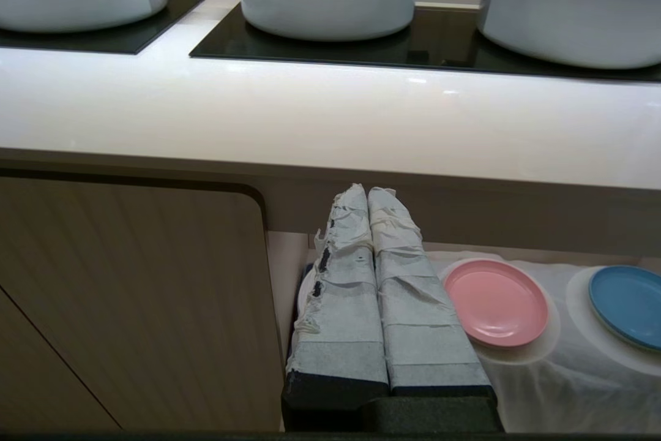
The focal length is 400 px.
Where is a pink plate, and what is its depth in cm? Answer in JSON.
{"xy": [497, 297], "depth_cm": 81.4}
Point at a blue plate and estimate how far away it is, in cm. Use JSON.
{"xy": [644, 307], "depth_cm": 80.3}
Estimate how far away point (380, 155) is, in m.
0.44
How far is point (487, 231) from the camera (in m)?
0.46
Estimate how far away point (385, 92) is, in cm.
55.0
